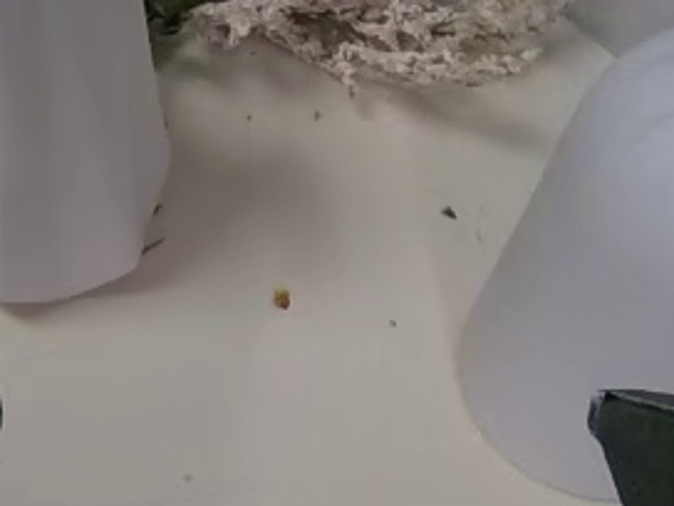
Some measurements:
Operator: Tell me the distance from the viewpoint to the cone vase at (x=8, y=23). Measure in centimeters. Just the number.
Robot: 20.6
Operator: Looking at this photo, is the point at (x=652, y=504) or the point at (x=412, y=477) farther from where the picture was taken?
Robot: point at (x=412, y=477)
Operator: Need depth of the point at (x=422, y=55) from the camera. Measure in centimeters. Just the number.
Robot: 36.0
